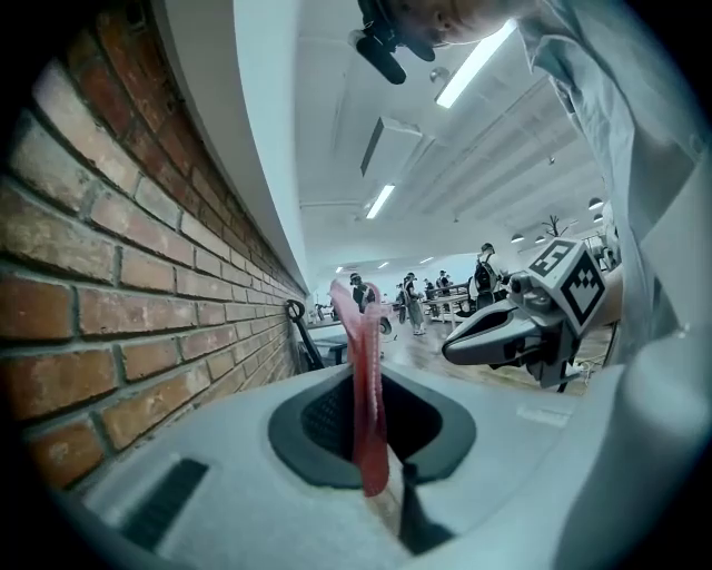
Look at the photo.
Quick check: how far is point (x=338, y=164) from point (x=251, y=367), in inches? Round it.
Roughly 119 in.
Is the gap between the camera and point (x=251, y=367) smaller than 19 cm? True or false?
false
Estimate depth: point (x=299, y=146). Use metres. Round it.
About 1.97 m.
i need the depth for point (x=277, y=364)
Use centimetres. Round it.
About 77 cm from the camera.
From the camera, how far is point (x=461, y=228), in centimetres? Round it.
Close to 466 cm.
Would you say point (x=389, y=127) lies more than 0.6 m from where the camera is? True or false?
true
